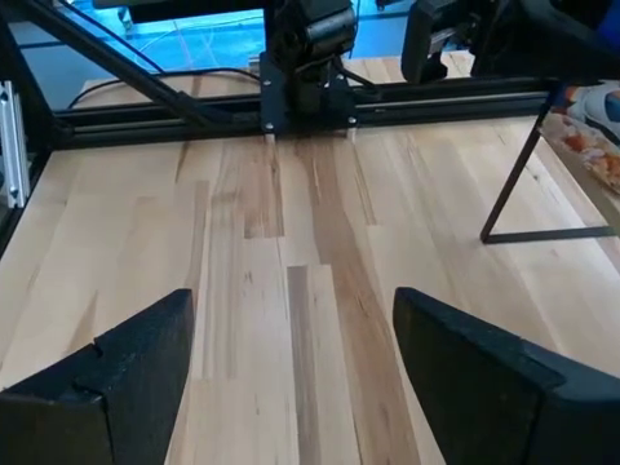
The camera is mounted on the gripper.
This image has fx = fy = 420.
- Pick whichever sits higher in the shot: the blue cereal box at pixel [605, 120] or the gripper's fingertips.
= the blue cereal box at pixel [605, 120]
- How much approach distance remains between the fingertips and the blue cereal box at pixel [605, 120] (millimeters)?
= 177
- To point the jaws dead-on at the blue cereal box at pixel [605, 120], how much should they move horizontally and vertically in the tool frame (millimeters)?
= 210 right and 30 up
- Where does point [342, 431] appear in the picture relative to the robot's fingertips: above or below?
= below
